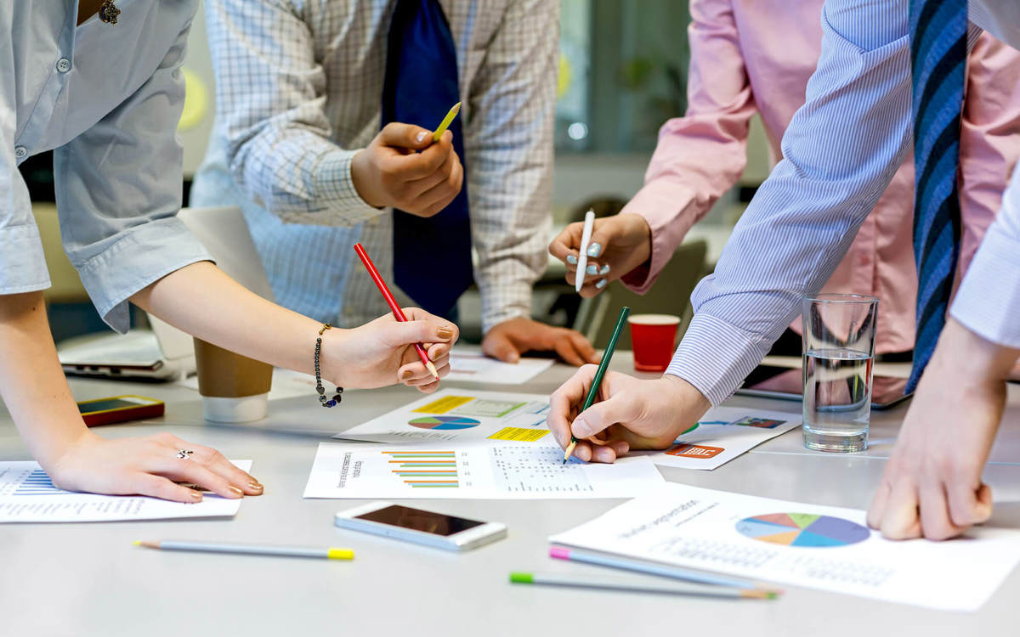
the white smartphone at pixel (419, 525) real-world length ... 12 cm.
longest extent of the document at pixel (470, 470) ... 28 cm.
